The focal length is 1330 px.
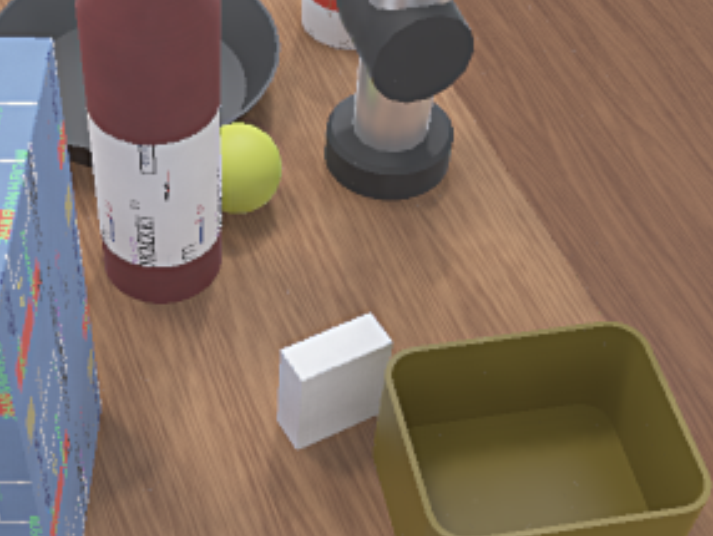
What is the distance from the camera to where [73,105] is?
108.4 cm

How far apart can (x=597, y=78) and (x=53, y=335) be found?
1.96 m

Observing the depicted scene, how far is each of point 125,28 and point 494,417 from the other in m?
0.35

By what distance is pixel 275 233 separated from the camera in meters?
1.01

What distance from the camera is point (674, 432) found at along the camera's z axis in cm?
81.9

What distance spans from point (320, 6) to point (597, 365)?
0.41 meters

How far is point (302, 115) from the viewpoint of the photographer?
109.8cm

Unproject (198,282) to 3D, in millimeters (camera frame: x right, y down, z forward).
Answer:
(-114, 10, 955)

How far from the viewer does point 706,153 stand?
2.40 meters

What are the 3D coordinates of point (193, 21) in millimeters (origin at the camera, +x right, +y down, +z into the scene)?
(-96, -145, 791)

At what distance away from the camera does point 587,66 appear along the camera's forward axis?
2.54 m

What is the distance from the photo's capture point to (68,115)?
3.528ft

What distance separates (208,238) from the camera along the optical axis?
3.057 ft

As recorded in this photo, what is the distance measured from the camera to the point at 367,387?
2.858 feet

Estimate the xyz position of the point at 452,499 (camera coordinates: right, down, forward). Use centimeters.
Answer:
(6.2, 15.0, 86.0)
